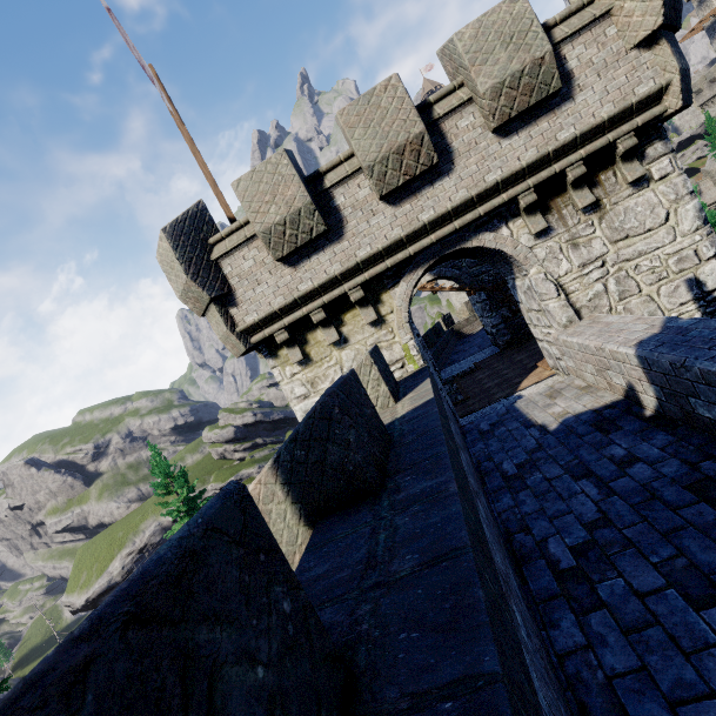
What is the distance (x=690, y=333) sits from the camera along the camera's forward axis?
4749 millimetres

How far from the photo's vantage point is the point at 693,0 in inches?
2303

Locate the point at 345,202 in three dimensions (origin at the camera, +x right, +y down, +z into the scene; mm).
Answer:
(-285, -3328, 8005)

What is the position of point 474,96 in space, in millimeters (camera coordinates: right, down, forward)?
(2258, -5089, 7284)

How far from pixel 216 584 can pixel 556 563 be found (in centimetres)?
387

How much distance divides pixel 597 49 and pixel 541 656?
950 cm

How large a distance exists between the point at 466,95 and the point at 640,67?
3131 millimetres

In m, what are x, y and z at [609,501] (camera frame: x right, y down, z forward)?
(2.83, 1.61, 4.28)

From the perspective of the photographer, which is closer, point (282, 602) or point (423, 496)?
point (282, 602)

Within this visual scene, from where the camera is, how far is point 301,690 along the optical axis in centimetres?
132

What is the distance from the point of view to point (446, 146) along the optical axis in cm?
758

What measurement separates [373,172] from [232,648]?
7.79 m

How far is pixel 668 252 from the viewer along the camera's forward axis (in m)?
7.69

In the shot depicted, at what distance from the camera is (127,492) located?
74484mm

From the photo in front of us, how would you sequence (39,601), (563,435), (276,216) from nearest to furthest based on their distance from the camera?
(563,435)
(276,216)
(39,601)

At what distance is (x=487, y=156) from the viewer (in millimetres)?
7499

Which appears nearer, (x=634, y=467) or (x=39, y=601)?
(x=634, y=467)

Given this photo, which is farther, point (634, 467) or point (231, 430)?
point (231, 430)

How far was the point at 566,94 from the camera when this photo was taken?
7159 millimetres

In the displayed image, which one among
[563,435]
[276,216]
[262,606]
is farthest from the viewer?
[276,216]

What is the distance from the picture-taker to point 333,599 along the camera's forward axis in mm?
2197

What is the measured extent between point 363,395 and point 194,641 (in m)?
3.31

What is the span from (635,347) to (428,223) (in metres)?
4.39
